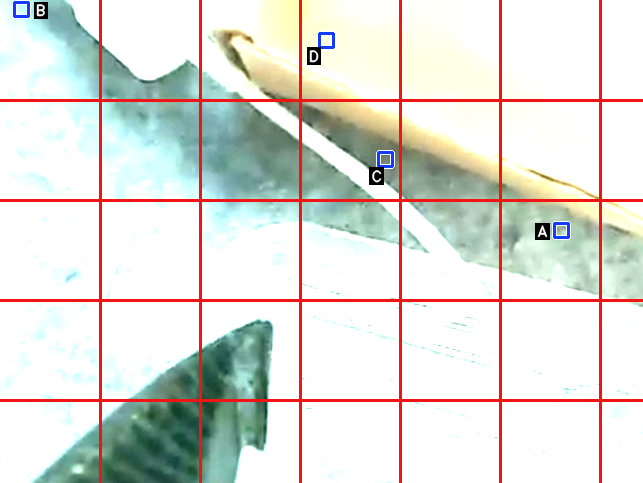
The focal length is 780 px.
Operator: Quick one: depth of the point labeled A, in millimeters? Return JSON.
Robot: {"answer_mm": 165}
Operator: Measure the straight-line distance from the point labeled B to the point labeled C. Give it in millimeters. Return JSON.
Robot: {"answer_mm": 84}
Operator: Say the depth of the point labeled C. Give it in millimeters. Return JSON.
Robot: {"answer_mm": 165}
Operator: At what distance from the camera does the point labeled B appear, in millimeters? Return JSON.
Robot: {"answer_mm": 165}
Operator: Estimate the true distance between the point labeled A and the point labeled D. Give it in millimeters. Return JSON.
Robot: {"answer_mm": 64}
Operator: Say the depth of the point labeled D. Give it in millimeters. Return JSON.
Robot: {"answer_mm": 164}
